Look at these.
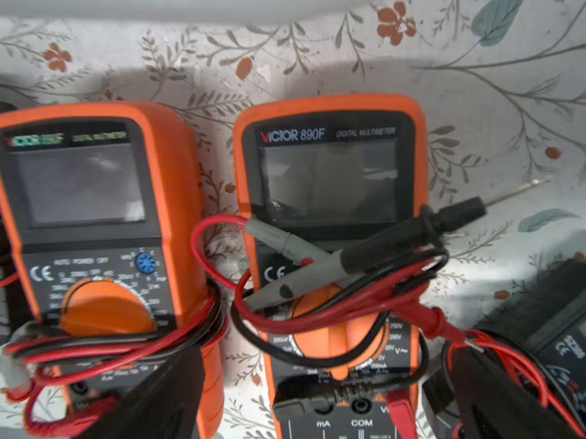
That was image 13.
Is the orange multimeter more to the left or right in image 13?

left

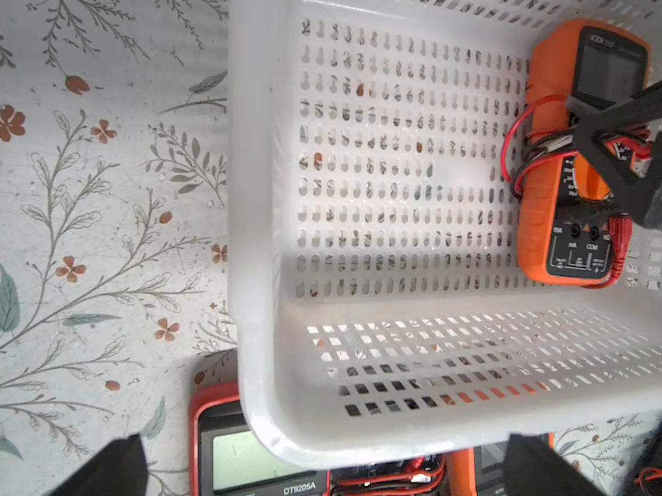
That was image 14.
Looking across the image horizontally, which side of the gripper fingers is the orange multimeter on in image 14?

right

